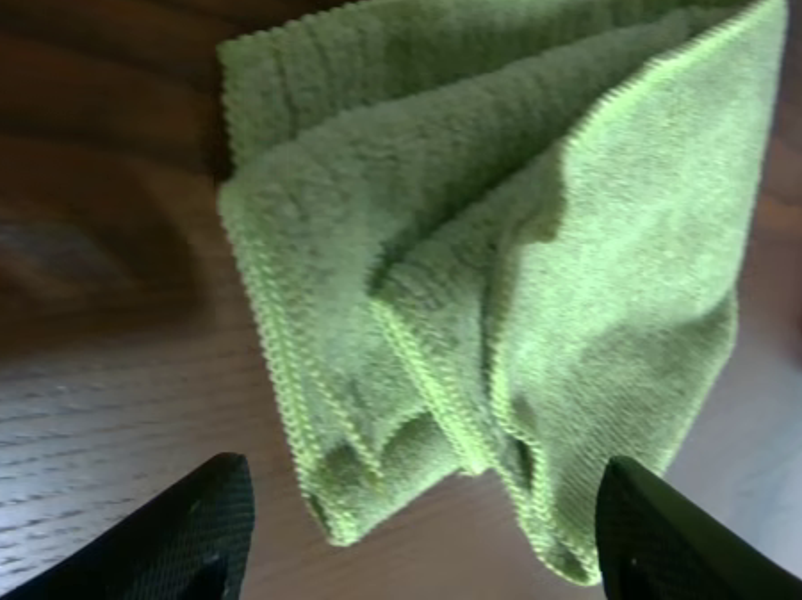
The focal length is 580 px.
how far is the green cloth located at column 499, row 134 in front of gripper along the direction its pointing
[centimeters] 4.8 centimeters
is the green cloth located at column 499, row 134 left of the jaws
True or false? false
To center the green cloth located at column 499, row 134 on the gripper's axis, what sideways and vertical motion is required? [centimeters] right by 1.7 centimeters / up by 4.7 centimeters
